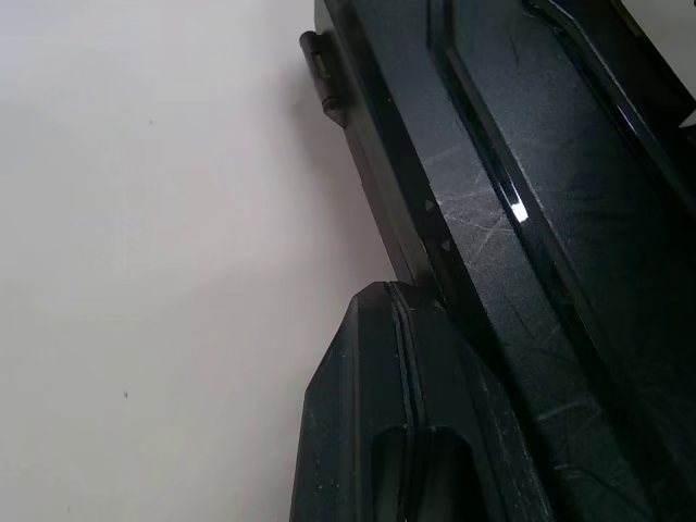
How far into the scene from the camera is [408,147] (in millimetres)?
91

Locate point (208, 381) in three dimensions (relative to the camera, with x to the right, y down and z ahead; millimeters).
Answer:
(-33, 28, 102)

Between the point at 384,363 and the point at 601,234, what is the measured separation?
0.173 ft

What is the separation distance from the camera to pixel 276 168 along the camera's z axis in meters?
0.125

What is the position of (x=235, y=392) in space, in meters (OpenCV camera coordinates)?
(-0.026, 0.031, 0.101)

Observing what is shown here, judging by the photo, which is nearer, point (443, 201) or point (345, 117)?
point (443, 201)

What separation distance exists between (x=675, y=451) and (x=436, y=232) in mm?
54

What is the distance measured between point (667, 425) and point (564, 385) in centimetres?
1.8

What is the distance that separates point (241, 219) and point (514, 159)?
7.1cm

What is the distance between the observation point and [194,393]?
10.1cm

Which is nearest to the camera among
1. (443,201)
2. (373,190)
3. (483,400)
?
(483,400)

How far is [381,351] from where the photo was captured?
2.68 inches

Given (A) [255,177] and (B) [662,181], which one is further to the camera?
(A) [255,177]

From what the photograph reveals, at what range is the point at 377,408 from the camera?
0.194 ft

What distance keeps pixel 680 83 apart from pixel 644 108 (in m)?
0.012

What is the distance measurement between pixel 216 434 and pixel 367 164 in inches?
2.90

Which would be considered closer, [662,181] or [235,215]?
[662,181]

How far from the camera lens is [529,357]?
73 mm

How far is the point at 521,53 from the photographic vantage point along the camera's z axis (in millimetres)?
101

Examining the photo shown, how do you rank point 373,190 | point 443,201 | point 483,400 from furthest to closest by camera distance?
point 373,190 → point 443,201 → point 483,400

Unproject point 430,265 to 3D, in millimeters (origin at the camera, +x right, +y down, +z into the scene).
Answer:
(16, 1, 83)

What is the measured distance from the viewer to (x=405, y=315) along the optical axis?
79 mm

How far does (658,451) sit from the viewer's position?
69mm
